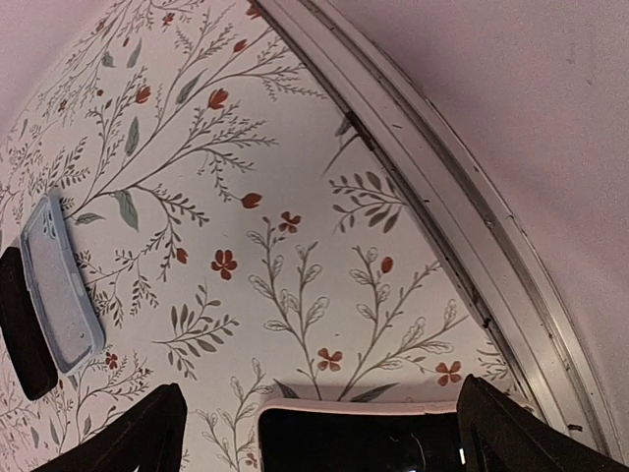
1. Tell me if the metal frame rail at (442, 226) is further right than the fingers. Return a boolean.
true
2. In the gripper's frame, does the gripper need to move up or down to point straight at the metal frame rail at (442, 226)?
The gripper should go up.
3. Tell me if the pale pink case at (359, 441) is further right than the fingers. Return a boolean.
true
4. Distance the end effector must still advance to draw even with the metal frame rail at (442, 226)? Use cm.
Something like 8.3 cm.
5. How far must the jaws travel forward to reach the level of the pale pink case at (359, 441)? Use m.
Roughly 0.026 m ahead of the tips.
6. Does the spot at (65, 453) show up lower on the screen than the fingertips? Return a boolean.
True.
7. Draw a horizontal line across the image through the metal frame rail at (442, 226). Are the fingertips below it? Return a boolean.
True.
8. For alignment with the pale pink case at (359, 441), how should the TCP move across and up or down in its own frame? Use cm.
Go 2.1 cm right and 7.0 cm down.
